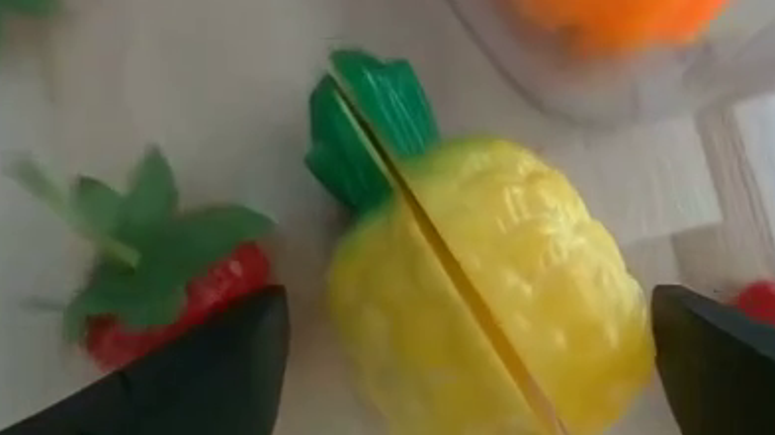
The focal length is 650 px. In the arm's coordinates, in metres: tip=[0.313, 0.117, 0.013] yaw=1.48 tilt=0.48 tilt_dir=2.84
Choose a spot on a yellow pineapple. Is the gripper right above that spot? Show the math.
Yellow pineapple: at (477, 325)
Where the gripper would land: (490, 313)
Offset right in the picture ≈ -0.005 m
Offset up in the picture ≈ 0.000 m
Picture right, in the arm's axes = (cos(yaw), sin(yaw)) = (cos(1.48), sin(1.48)) = (0.091, 0.996)
Picture up, in the arm's axes = (-sin(yaw), cos(yaw)) = (-0.996, 0.091)
Move = offset right * picture right + offset up * picture up = -0.005 * (0.091, 0.996) + 0.000 * (-0.996, 0.091) = (0.000, -0.005) m
New position = tip + move = (0.313, 0.117) + (0.000, -0.005) = (0.313, 0.112) m
Distance to move = sqrt(0.000^2 + (-0.005)^2) = 0.005 m
Lined up (within 0.02 m)? 0.005 < 0.02, so yes
